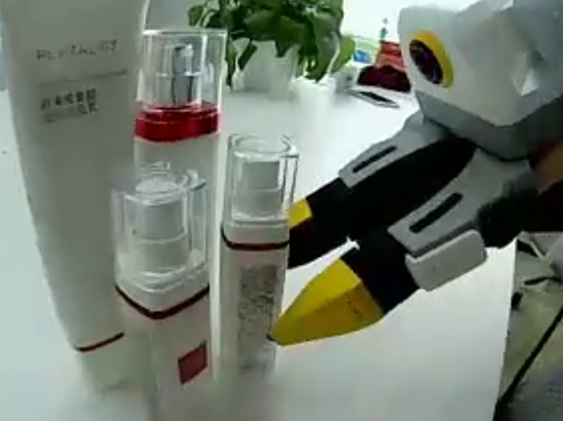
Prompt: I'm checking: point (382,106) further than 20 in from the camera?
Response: Yes

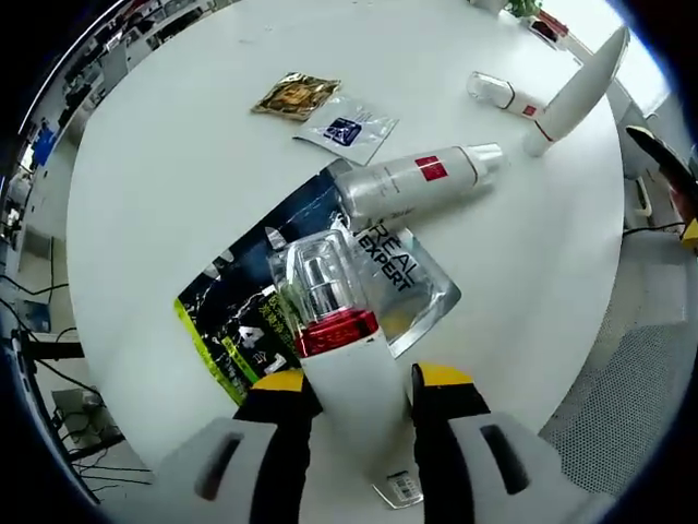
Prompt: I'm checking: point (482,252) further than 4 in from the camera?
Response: Yes

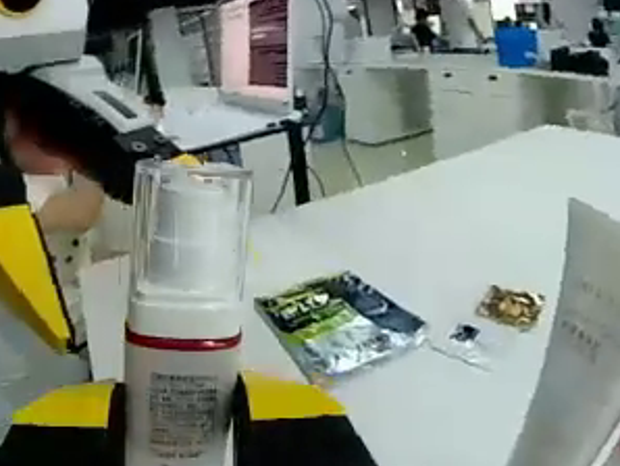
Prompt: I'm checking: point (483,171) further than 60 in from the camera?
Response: No

